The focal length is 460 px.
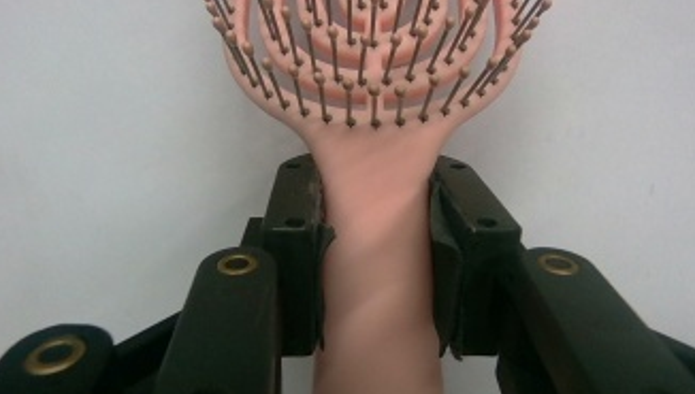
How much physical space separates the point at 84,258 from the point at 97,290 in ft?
0.033

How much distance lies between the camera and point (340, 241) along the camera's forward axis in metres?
0.095

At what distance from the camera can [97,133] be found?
13.8cm

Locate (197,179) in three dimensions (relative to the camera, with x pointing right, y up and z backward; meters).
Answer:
(-0.043, 0.005, -0.131)

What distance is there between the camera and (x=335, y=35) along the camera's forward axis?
0.310ft

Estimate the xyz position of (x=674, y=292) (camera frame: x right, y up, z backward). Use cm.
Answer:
(8.3, -2.4, -11.6)

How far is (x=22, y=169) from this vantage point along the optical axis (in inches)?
5.28

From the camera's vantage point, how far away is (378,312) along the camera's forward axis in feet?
0.294

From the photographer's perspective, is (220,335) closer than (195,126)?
Yes

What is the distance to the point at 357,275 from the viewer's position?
0.304 feet

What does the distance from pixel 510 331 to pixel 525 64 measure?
3.63 inches

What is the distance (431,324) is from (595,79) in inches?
3.72

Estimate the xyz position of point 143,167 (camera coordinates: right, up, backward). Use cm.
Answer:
(-5.9, 0.9, -13.3)

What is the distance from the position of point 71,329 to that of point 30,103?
4.29 inches

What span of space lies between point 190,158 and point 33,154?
0.048 m

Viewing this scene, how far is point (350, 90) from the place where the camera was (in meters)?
0.098

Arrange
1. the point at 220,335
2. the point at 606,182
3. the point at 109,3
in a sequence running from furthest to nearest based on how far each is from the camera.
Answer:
1. the point at 109,3
2. the point at 606,182
3. the point at 220,335

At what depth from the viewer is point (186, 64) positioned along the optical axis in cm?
14.5

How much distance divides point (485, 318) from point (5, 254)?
0.416 ft

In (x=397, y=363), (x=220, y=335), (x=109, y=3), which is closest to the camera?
(x=220, y=335)

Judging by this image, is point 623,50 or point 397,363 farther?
point 623,50

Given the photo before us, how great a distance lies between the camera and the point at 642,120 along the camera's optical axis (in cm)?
13.3

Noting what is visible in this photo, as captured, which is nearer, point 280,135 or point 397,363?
point 397,363
